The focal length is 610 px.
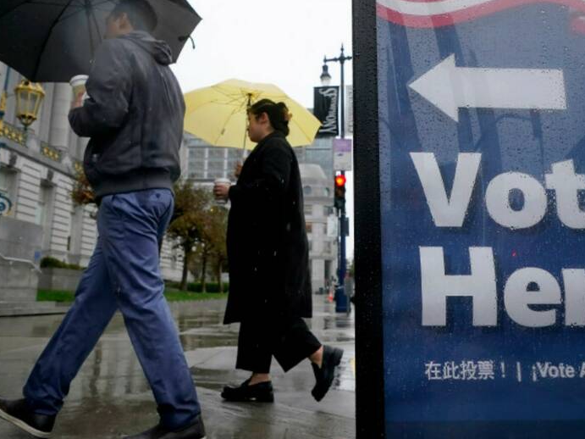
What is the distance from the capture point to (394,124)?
1.79 metres

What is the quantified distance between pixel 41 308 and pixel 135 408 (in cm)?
1267

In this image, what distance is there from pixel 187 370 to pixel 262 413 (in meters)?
0.88

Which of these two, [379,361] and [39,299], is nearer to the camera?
[379,361]

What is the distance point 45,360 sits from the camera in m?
2.81

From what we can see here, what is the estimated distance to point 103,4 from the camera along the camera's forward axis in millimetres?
3679

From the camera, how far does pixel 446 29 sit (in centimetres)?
184

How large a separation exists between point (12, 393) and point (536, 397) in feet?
10.8

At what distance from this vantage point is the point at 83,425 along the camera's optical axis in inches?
118

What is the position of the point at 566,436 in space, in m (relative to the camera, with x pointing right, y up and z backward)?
(0.75, -0.59, -1.65)

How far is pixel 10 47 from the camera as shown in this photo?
381cm

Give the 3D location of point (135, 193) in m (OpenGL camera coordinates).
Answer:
(-0.68, 0.12, -2.73)

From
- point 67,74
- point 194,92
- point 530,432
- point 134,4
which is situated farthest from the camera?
point 194,92

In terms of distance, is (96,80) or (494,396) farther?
(96,80)

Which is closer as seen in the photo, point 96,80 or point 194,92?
point 96,80

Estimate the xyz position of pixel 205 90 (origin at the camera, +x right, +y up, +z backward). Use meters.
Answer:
(-0.91, 1.36, -6.38)

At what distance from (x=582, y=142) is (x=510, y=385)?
75cm

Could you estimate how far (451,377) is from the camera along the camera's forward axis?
5.52ft

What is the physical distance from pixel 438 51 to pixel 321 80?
16.0 metres

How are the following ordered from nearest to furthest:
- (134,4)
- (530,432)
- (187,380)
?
(530,432)
(187,380)
(134,4)

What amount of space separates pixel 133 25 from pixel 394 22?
1.75 metres

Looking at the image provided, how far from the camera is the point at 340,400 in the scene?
12.7 feet

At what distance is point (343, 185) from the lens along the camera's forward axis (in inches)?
651
